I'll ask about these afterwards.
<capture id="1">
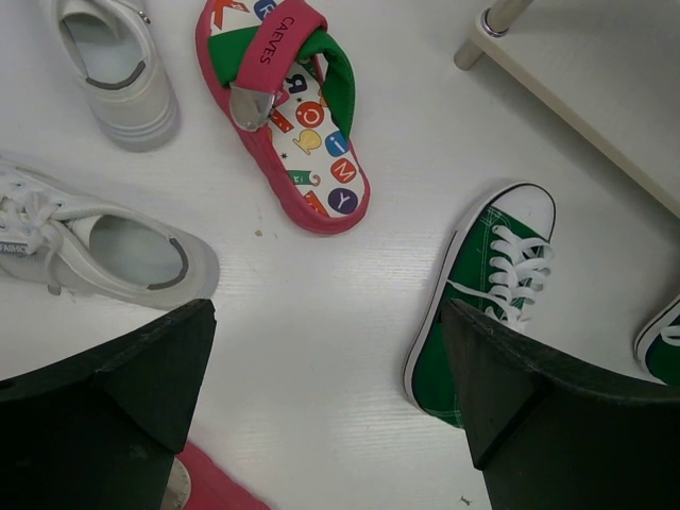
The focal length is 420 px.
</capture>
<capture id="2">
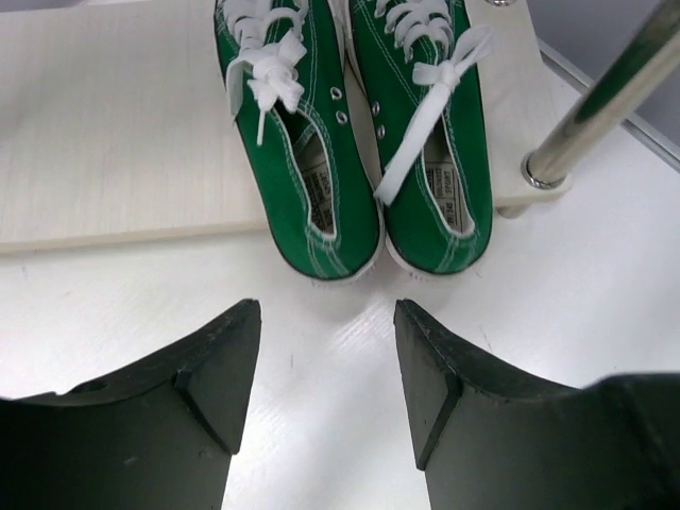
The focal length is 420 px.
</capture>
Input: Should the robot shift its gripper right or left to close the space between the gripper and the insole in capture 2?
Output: right
